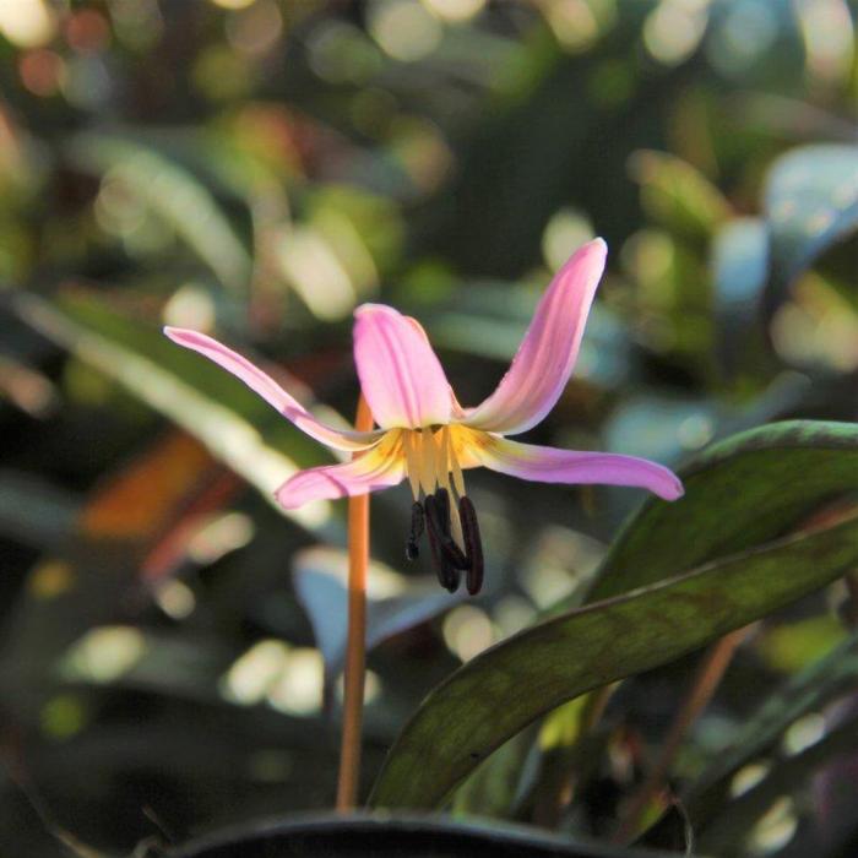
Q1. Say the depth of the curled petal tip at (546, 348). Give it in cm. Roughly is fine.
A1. 22 centimeters

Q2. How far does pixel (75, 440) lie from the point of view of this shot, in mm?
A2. 408 millimeters

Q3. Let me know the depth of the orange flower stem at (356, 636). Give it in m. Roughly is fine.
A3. 0.23 meters

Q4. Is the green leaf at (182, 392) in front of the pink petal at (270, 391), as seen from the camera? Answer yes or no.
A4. No

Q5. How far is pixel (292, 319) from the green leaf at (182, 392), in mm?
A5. 113 millimeters

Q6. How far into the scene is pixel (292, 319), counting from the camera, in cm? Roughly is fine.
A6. 43 centimeters

